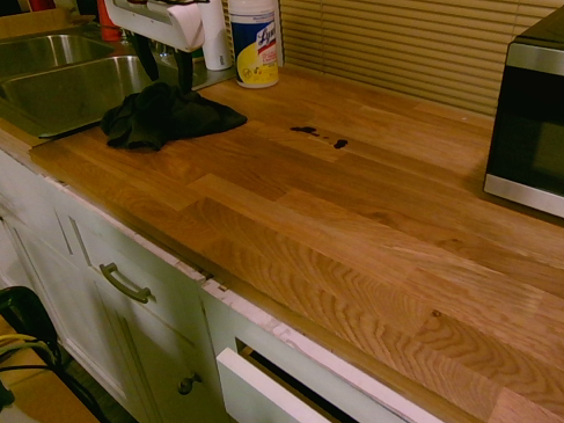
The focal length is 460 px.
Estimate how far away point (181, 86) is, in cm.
78.3
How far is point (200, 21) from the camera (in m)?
0.700
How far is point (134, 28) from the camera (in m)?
0.751
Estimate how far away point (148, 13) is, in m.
0.711
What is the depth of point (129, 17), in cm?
74.4
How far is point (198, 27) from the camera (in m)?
0.699
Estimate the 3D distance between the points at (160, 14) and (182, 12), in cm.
4.9
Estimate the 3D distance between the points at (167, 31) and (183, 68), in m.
0.069
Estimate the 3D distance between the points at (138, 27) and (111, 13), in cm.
6.6
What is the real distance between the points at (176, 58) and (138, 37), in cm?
9.3
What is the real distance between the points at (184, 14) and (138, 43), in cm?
16.1
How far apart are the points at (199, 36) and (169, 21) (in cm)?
4.7
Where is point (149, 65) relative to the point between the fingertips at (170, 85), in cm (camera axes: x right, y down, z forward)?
-3.5, -3.4, -0.6
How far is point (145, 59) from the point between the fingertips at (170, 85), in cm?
5.9
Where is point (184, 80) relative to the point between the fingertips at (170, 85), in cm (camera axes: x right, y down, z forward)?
4.1, 0.1, -4.6
